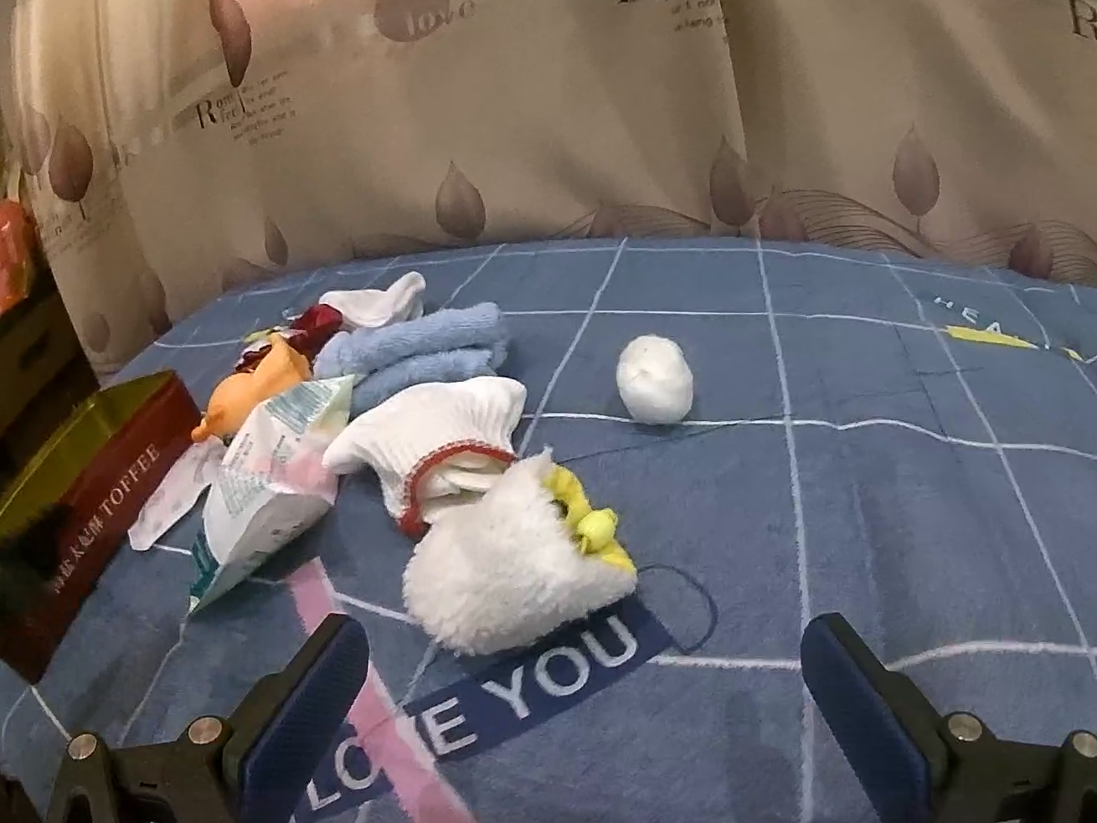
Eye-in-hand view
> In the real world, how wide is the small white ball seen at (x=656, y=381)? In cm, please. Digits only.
3.5
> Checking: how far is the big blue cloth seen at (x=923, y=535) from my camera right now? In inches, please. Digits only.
6.8
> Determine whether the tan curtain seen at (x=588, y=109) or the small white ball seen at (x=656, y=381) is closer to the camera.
small white ball
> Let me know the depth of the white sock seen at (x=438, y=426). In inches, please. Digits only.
7.9
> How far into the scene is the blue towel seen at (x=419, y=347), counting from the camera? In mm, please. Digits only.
265
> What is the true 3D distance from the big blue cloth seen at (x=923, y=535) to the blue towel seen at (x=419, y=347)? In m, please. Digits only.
0.259
